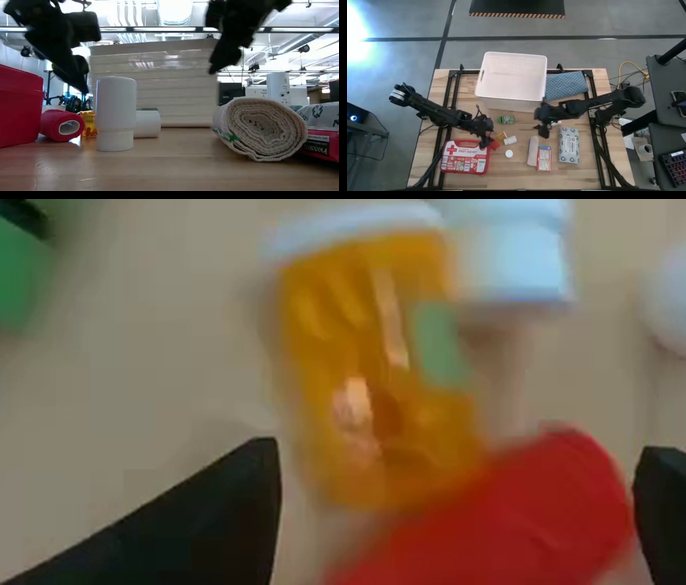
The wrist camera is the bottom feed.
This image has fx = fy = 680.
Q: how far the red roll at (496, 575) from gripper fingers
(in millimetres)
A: 55 mm
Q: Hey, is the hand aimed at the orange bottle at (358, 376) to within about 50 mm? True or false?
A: True
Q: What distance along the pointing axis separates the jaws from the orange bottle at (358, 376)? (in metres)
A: 0.058 m
